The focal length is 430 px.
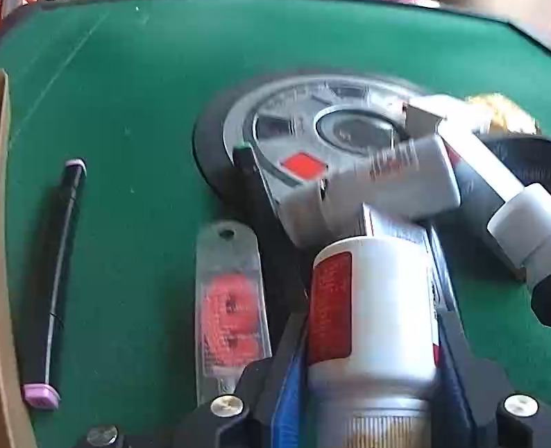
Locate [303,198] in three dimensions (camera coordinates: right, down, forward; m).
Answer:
(0.013, -0.011, 0.192)

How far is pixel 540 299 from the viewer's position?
12.7cm

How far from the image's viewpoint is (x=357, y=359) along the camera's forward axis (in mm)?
92

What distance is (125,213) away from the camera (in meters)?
0.224

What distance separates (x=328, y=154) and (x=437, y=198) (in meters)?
0.109

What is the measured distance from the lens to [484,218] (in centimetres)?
19.3

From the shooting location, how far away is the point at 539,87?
0.414m

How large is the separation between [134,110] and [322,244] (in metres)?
0.194

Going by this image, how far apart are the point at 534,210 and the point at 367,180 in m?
0.071

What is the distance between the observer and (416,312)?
0.097 meters

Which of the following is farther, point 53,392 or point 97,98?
point 97,98

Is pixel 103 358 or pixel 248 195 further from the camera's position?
pixel 248 195

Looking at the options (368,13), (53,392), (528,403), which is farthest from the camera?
(368,13)

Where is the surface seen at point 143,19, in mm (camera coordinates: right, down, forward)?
(-175, -245, 470)

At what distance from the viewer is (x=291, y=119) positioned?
0.299 metres

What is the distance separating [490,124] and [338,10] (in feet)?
1.163

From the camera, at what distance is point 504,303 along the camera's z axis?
0.186 meters

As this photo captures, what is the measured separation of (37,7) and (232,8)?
1.069 feet

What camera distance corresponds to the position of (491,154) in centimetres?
21.5

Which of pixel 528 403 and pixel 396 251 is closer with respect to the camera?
pixel 528 403

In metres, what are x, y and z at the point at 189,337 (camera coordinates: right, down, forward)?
(-0.037, 0.047, 0.172)

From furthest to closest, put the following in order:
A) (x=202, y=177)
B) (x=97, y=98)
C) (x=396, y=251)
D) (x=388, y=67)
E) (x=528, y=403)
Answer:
(x=388, y=67)
(x=97, y=98)
(x=202, y=177)
(x=396, y=251)
(x=528, y=403)

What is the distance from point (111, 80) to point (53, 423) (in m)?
0.288
